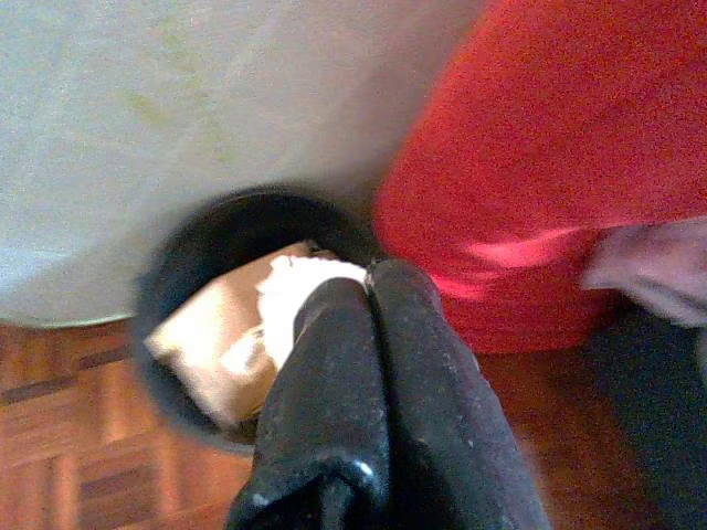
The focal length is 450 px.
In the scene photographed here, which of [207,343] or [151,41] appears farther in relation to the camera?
[207,343]

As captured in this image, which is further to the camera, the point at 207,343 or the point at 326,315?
the point at 207,343

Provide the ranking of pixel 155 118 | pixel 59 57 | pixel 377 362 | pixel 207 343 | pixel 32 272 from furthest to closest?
1. pixel 32 272
2. pixel 207 343
3. pixel 155 118
4. pixel 59 57
5. pixel 377 362

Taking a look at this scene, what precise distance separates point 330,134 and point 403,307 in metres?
0.449

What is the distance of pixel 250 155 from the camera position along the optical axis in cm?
49.6

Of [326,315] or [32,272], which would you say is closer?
[326,315]

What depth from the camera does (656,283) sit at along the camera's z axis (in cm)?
42.9

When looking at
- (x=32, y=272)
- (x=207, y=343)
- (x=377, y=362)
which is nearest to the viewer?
(x=377, y=362)

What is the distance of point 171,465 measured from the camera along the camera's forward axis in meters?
0.708

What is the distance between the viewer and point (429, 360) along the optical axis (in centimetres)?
6.1

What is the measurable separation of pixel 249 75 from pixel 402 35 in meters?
0.143

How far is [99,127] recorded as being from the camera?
1.348 ft

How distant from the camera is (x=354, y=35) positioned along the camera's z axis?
384 millimetres

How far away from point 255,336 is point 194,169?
206mm

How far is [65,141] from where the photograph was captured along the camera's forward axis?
416 mm

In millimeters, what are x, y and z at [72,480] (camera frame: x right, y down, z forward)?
(-442, 346, 700)

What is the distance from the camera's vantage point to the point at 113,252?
61.7 centimetres

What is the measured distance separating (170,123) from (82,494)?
617mm

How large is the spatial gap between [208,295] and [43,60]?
0.277m

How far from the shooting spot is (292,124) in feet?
1.531

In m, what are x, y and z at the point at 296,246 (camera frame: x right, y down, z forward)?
(-0.070, -0.020, 0.565)

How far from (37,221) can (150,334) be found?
19.9 cm

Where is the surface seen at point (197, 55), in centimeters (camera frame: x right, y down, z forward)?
(-12.8, -17.3, 36.7)
